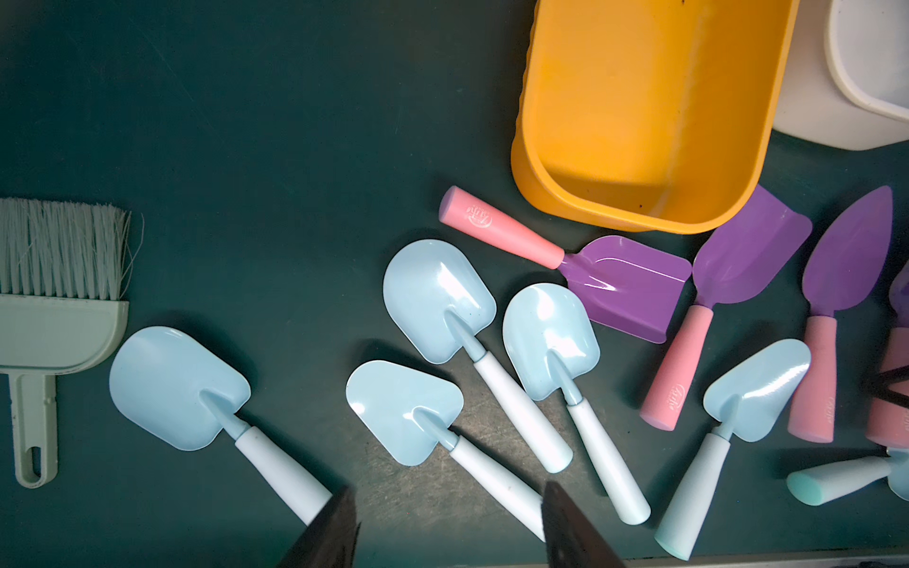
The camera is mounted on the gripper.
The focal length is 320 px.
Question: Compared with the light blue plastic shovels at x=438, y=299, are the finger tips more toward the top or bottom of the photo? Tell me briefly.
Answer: The finger tips are closer to the bottom edge than the light blue plastic shovels at x=438, y=299.

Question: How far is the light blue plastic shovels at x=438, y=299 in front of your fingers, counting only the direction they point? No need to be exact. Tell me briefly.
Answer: 16cm from the fingertips.

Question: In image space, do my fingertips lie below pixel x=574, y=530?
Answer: No.

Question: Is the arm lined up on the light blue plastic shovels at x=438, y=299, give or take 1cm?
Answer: no

